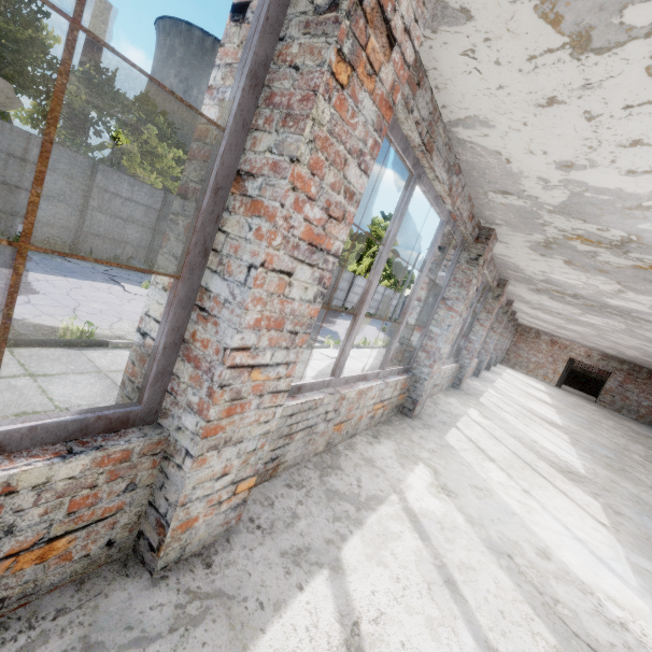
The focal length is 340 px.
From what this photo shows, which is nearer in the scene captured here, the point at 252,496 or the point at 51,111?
the point at 252,496

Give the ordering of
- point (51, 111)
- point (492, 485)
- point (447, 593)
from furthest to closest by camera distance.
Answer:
1. point (51, 111)
2. point (492, 485)
3. point (447, 593)

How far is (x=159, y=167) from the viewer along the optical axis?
65.0 ft

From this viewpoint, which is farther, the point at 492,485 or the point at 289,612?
the point at 492,485

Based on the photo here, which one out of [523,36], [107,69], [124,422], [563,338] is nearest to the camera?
[124,422]

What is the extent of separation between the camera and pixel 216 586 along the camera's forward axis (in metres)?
1.79

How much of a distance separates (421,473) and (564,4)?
12.7ft

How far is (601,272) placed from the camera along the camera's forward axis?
5313 millimetres

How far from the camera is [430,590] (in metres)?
2.31

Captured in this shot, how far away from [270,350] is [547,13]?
2069mm

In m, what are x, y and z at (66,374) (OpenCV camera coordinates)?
(-4.07, 0.77, 5.36)

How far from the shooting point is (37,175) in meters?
12.2

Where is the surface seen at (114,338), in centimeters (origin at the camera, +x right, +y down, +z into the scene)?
(-455, 27, 737)

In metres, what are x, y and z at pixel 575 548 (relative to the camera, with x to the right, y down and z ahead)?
(2.57, 2.29, 3.56)

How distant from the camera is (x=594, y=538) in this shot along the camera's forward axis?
3930 millimetres

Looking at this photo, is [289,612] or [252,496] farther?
[252,496]

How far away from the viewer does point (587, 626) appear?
2.53 metres

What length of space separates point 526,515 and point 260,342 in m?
3.92

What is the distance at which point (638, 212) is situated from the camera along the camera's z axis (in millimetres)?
3109

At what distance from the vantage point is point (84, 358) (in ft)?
19.9

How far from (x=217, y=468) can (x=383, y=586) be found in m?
1.36

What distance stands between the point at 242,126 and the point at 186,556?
2.22 metres

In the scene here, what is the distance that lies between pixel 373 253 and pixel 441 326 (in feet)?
119
